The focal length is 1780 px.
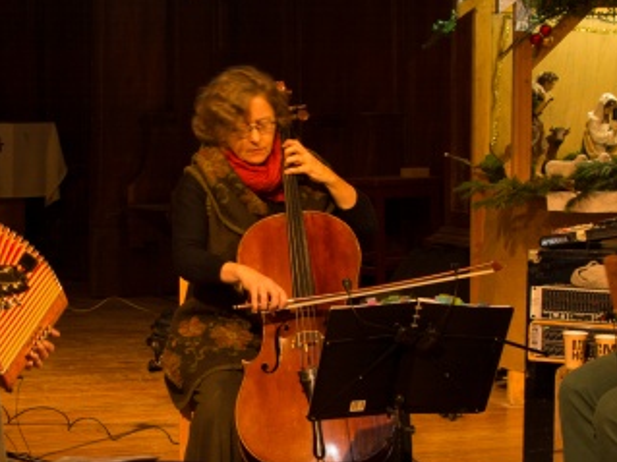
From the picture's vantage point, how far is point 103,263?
11255 millimetres

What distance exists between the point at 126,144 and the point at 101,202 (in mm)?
401

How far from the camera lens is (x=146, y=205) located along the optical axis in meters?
11.1

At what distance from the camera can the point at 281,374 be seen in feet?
17.1

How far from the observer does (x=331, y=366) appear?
4.59 metres

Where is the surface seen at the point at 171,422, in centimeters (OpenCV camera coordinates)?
(-56, 78, 726)

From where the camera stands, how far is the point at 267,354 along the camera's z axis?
204 inches

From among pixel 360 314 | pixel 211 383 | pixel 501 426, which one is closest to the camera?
pixel 360 314

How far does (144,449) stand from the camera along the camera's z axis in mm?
6685

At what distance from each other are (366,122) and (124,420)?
14.0 feet

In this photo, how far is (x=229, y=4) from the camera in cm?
1135

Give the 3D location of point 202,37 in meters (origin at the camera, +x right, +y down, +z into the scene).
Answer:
(-0.67, -1.22, 11.29)

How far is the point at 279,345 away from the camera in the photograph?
5.21 meters

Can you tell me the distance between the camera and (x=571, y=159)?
325 inches

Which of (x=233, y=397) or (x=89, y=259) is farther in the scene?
(x=89, y=259)

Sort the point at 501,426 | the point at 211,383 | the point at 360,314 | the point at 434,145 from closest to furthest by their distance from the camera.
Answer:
the point at 360,314, the point at 211,383, the point at 501,426, the point at 434,145

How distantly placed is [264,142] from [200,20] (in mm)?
5782

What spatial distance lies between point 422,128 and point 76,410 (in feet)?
13.5

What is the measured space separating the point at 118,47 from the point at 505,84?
12.1 ft

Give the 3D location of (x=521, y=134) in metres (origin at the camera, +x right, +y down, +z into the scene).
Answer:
(0.94, -0.43, 7.95)

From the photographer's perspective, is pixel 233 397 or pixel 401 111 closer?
pixel 233 397

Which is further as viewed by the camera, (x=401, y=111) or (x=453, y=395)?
(x=401, y=111)

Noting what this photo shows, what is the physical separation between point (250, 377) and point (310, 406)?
484mm
